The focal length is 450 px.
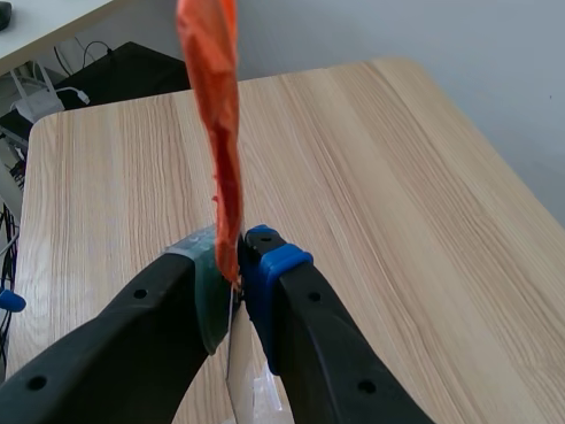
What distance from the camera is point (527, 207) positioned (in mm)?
529

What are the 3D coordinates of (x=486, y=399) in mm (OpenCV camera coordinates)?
(178, 164, 383)

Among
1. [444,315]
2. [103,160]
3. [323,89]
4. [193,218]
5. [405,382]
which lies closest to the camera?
[405,382]

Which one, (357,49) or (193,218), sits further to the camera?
(357,49)

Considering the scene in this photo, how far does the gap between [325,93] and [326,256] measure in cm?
29.9

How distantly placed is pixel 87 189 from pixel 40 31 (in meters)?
0.53

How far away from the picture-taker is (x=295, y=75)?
0.71 meters

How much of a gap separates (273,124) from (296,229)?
0.19 m

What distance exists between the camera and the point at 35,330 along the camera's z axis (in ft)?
1.41

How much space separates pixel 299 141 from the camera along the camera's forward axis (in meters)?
0.61

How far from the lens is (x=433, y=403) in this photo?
15.00 inches

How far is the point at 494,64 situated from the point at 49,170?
2.739 ft

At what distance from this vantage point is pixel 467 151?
59.4 cm

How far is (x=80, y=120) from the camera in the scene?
64.3cm

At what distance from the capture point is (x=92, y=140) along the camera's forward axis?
2.011 ft

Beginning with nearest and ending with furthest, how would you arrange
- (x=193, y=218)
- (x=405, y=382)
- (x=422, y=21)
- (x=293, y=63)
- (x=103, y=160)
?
(x=405, y=382) → (x=193, y=218) → (x=103, y=160) → (x=422, y=21) → (x=293, y=63)

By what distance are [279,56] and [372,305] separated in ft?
3.71

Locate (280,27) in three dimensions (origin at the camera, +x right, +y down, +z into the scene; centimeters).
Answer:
(-0.5, -54.2, 133.9)

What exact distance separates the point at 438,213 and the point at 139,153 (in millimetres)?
385

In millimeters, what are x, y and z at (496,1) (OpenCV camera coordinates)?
(399, -392, 844)

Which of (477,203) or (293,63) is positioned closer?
(477,203)

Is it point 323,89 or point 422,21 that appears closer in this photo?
point 323,89

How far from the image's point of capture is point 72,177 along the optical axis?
568 millimetres
